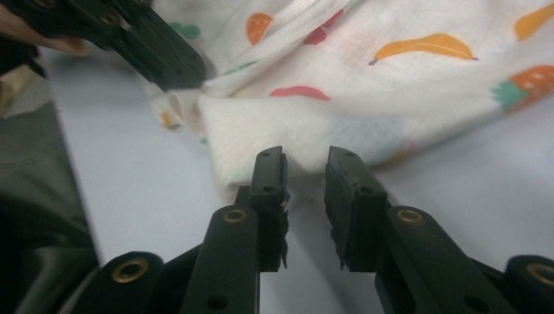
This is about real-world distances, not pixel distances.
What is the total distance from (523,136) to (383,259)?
0.095m

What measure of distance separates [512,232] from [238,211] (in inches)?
4.00

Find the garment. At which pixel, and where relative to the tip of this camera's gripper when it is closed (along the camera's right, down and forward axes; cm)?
(275, 128), offset (-0.9, -1.8, 0.3)

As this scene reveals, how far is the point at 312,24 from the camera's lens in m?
0.156

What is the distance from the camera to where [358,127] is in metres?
0.106

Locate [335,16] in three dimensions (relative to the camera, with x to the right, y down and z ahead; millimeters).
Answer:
(33, -80, 161)

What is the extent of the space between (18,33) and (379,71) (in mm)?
184

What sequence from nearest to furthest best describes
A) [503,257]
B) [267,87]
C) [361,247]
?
[361,247] < [503,257] < [267,87]

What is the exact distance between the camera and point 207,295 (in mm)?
48

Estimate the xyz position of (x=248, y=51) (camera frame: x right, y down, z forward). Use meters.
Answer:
(-0.016, -0.060, 0.162)

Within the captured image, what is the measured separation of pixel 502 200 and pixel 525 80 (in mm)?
56

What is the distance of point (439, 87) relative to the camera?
12.0cm

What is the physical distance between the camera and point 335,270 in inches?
4.36

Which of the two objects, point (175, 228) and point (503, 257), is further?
point (175, 228)

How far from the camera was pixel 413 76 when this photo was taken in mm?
138

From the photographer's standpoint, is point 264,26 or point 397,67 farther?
point 264,26

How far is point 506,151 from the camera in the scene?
116 mm

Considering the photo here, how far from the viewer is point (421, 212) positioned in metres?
0.071
